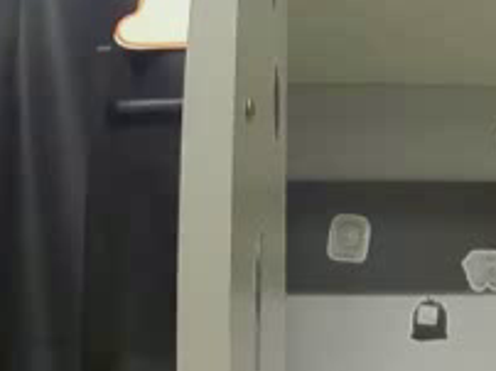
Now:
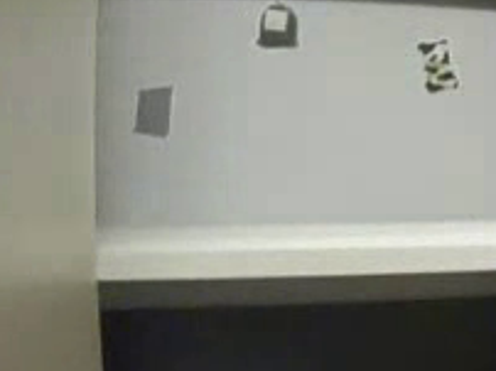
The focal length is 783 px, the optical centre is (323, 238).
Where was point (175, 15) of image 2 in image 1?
[339, 312]
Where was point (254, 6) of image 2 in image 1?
[407, 302]
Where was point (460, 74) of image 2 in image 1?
out of view
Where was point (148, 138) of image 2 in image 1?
out of view
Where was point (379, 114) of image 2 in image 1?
out of view
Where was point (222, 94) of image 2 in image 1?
out of view
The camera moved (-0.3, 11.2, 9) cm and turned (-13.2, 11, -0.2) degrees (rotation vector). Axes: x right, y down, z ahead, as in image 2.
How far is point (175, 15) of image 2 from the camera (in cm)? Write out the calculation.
Match in image 1: (339, 312)
Lens distortion: too large to triangulate
Depth by eye ≈ 59.7 cm
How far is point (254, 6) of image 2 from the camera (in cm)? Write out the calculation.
Match in image 1: (407, 302)
Lens distortion: too large to triangulate
Depth by eye ≈ 61.0 cm
